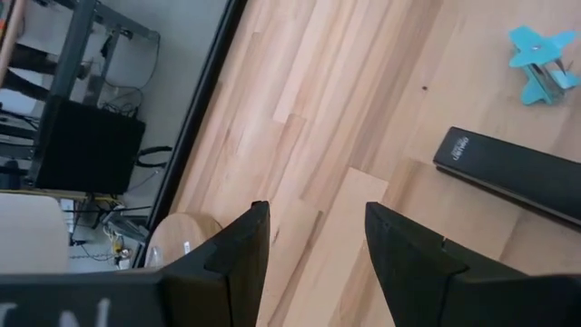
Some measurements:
1. If the two vertical halves of the frame changed places, would the cyan staple remover at pixel 540,64 be found to the right of the centre line?
no
2. Which way, left or right, should a helper shove the black stapler at pixel 508,168, as seen by the camera, so the gap between it and the gripper grows?
right
3. To measure how far the black stapler at pixel 508,168 is from the gripper, holding the tape's zero end at the black stapler at pixel 508,168, which way would the tape run as seen from the camera, right or left?
left
